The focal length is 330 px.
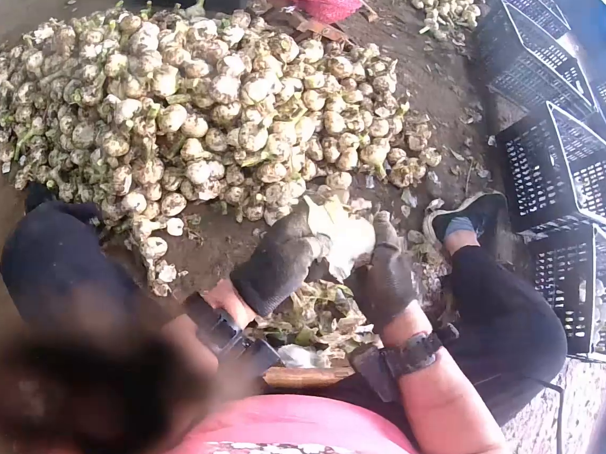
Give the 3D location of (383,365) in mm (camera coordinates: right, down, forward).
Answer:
(89, 148, 323)

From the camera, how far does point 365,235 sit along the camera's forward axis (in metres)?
0.369

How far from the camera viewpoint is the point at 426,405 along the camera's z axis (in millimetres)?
298

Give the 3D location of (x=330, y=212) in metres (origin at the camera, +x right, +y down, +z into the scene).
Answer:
(0.028, -0.015, 0.339)

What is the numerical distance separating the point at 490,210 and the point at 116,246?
0.877m

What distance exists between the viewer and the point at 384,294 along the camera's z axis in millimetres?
334

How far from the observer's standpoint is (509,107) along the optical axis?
885 millimetres

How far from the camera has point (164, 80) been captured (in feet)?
1.705

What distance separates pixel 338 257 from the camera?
0.346 metres

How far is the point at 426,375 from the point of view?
0.304m

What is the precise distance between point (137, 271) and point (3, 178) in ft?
1.654

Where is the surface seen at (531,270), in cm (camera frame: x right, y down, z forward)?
(60.7, 9.4, 70.7)

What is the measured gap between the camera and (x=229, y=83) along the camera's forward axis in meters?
0.540

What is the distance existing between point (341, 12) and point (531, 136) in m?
0.570

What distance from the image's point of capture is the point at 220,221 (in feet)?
2.173
